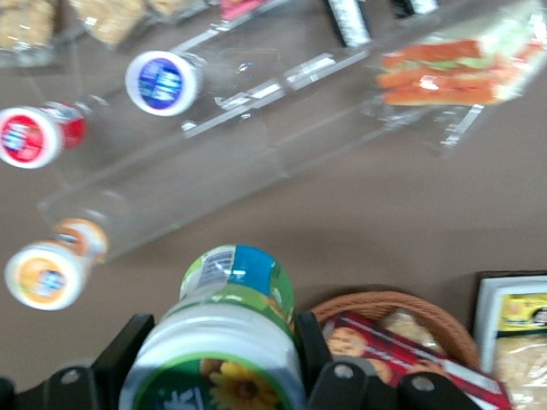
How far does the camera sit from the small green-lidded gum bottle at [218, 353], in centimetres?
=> 11.3 centimetres.
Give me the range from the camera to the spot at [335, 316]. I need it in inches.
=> 22.8 inches.
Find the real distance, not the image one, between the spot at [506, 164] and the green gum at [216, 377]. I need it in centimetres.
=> 56.3 centimetres.
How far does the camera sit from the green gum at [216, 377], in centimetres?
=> 11.5 centimetres.
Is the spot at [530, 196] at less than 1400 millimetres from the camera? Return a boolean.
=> True
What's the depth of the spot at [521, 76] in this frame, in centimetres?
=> 30.1 centimetres.
